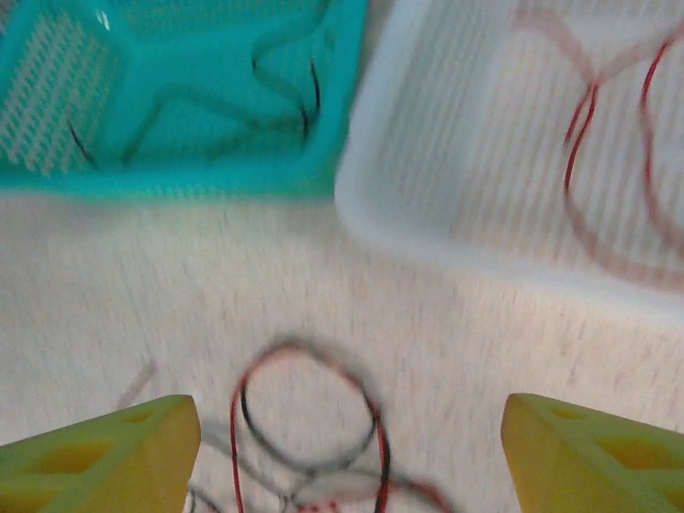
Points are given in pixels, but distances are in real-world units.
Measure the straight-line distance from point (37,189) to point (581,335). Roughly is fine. 0.39 metres
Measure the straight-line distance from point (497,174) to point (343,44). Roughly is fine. 0.14 metres
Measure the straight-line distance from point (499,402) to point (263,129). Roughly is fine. 0.30 metres
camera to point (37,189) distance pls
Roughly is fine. 0.31 metres
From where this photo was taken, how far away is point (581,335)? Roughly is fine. 0.26 metres
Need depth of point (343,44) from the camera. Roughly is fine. 0.25 metres
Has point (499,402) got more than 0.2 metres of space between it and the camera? yes
